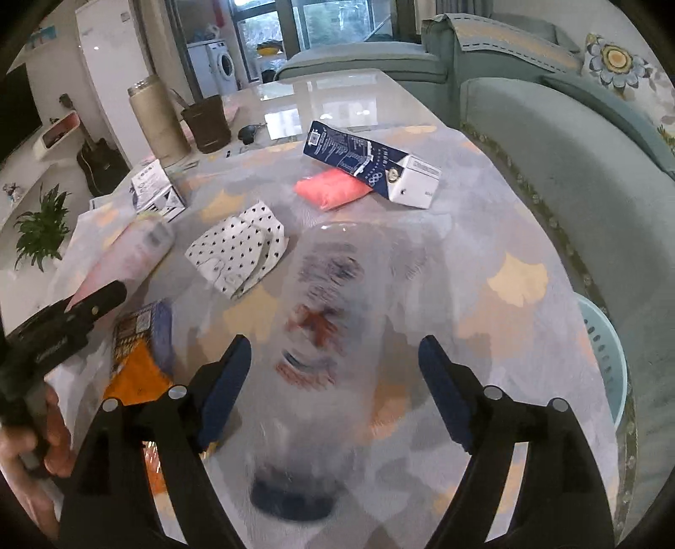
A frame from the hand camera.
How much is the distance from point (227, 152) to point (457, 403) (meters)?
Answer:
It's about 0.424 m.
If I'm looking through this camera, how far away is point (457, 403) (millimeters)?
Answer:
Depth: 69 mm.
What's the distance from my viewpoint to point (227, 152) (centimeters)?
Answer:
I'd estimate 35.3 cm.
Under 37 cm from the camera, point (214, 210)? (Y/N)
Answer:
Y
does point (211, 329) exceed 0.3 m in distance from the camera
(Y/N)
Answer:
N
